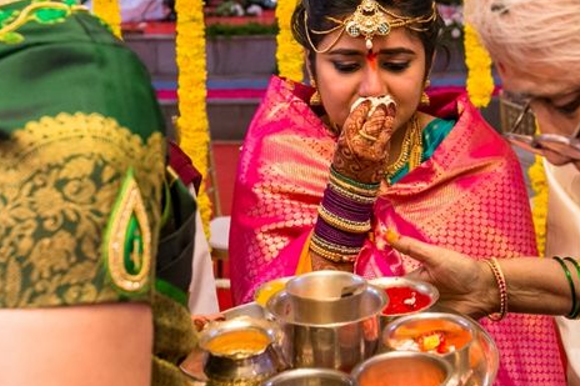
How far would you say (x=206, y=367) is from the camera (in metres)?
1.55

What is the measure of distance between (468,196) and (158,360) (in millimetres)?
1487

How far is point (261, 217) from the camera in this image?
2.59 meters

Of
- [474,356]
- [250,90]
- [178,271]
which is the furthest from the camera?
[250,90]

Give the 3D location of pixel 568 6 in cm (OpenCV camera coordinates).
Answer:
(33, -22, 110)

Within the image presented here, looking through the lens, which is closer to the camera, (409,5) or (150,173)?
(150,173)

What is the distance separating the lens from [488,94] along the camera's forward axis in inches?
151

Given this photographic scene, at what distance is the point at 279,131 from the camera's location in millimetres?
2694

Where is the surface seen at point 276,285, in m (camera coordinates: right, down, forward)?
(-0.03, 0.19, 2.00)

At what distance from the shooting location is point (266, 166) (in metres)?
2.64

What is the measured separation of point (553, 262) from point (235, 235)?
1.06 meters

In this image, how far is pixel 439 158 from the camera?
2565 mm

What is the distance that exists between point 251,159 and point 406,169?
0.44m

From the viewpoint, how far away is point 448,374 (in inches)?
58.1

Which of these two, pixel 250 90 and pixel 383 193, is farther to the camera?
pixel 250 90

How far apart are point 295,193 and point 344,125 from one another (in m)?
0.40

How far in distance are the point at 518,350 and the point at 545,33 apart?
1391mm

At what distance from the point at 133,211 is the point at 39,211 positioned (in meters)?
0.09

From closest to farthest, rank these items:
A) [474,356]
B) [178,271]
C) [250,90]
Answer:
[178,271] < [474,356] < [250,90]

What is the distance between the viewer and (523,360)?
236cm

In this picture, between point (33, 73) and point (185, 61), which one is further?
point (185, 61)

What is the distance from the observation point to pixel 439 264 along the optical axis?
1.90 meters

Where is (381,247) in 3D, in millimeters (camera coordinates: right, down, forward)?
(237, 139, 2425)
